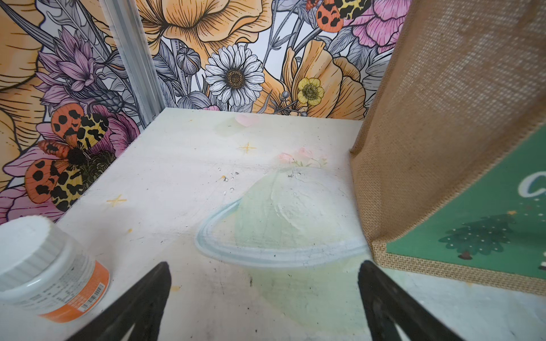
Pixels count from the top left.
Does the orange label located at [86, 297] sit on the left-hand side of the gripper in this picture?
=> Yes
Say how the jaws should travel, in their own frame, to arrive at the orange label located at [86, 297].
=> 14.2 cm to the left, 6.6 cm down and 2.8 cm forward
